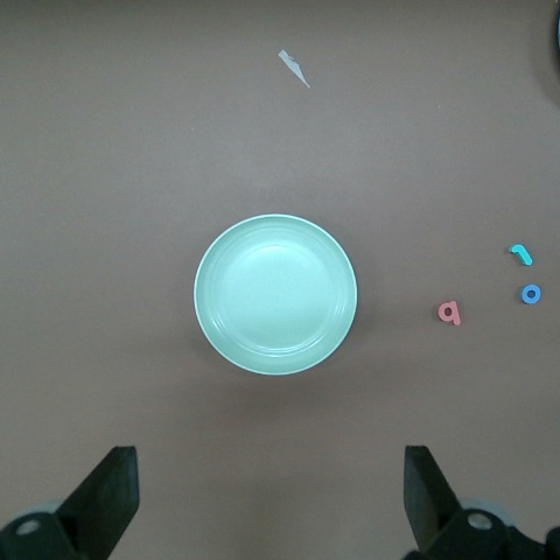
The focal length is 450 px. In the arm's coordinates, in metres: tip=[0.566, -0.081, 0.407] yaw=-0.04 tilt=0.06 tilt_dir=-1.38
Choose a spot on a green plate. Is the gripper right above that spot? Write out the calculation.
Green plate: pixel (275, 286)
Where the gripper would land: (288, 286)
Offset right in the picture ≈ -0.016 m
Offset up in the picture ≈ 0.000 m
Picture right, in the arm's axes = (cos(yaw), sin(yaw)) = (cos(-0.04), sin(-0.04)) = (0.999, -0.040)
Picture up, in the arm's axes = (-sin(yaw), cos(yaw)) = (0.040, 0.999)
Move = offset right · picture right + offset up · picture up = -0.016 · (0.999, -0.040) + 0.000 · (0.040, 0.999) = (-0.016, 0.001) m
Goal = tip + move = (0.566, -0.081) + (-0.016, 0.001) = (0.550, -0.080) m
Length of the move = √((-0.016)² + 0.001²) = 0.016 m
Lined up (within 0.02 m)? 0.016 < 0.02, so yes
